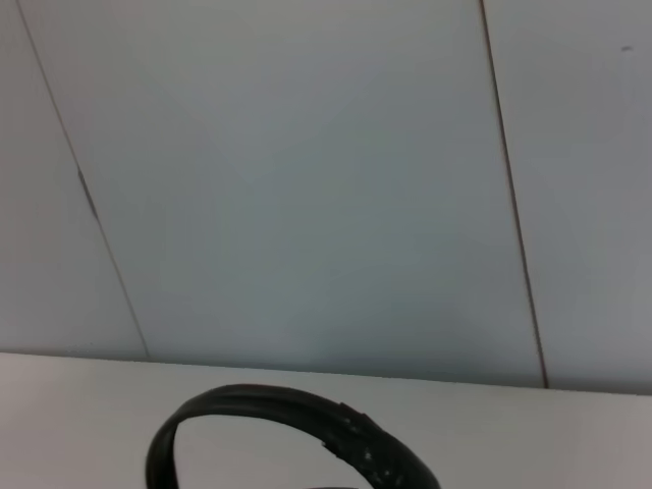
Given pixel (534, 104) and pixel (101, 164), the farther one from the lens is pixel (101, 164).
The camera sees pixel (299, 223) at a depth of 496mm.
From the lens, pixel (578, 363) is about 436mm away.
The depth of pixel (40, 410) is 586mm.
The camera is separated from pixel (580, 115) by 373mm.
